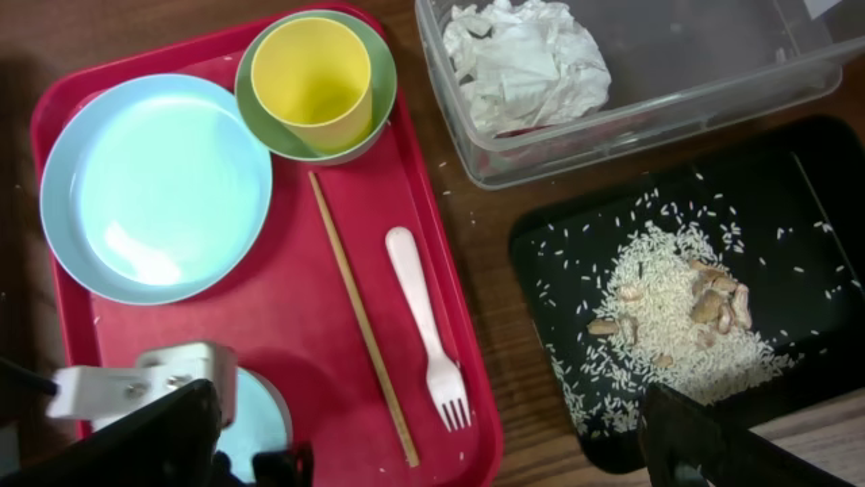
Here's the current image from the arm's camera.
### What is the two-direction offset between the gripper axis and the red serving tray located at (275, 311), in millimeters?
In the gripper's own frame, pointing the fingers straight at the red serving tray located at (275, 311) calls for a shift of 121 mm to the left and 120 mm down.

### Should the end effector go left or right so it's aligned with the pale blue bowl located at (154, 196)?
Left, that's it.

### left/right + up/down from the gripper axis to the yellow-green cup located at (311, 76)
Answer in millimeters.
To center the yellow-green cup located at (311, 76) on the tool axis, the gripper moves 83 mm to the left and 50 mm up.

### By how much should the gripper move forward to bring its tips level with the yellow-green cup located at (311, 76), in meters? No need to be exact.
That'd be 0.25 m.

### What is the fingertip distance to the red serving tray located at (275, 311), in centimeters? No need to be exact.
It measures 27 cm.

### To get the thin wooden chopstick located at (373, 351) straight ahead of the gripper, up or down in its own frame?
It's down in the gripper's frame.

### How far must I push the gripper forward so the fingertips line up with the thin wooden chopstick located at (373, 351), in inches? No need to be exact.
It's 8 in.

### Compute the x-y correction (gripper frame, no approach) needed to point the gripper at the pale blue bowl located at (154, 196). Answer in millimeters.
To line the gripper up with the pale blue bowl located at (154, 196) in its own frame, it should move 225 mm to the left and 42 mm down.

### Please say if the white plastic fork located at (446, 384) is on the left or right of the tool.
I'm going with right.

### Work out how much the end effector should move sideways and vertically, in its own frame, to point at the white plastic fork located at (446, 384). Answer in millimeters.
Go 12 mm to the right and 156 mm down.

